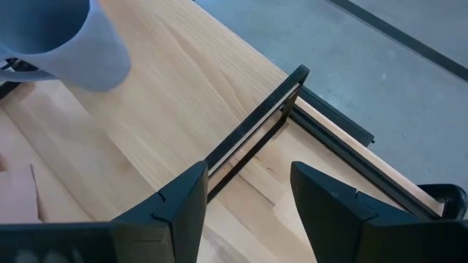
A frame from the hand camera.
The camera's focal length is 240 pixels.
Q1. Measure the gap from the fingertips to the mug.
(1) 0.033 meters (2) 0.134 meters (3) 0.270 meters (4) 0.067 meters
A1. (3) 0.270 meters

